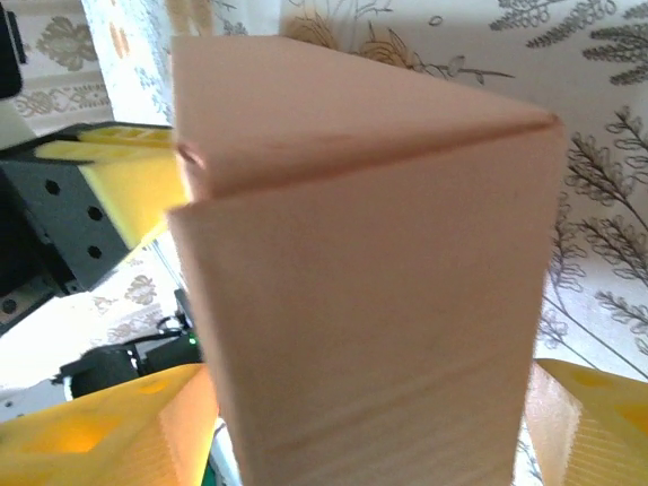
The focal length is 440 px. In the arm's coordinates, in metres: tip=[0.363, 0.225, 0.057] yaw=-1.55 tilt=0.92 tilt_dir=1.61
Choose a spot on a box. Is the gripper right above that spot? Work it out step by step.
Box: at (361, 261)
Where the gripper would land: (505, 298)
Gap right in the picture ~ 0.012 m (measured parallel to the ground, though from here the point appears left of the landing spot)
Gap up in the picture ~ 0.041 m
Picture right, in the arm's axes = (cos(yaw), sin(yaw)) = (cos(-1.55), sin(-1.55)) = (0.021, -1.000)
Picture up, in the arm's axes = (-sin(yaw), cos(yaw)) = (1.000, 0.021)
Move = gap right * picture right + gap up * picture up = 0.012 * (0.021, -1.000) + 0.041 * (1.000, 0.021) = (0.041, -0.011) m
New position = tip + move = (0.363, 0.225) + (0.041, -0.011) = (0.404, 0.214) m
Distance to move = sqrt(0.041**2 + (-0.011)**2) = 0.042 m
Lined up (within 0.02 m)? 0.042 >= 0.02, so no
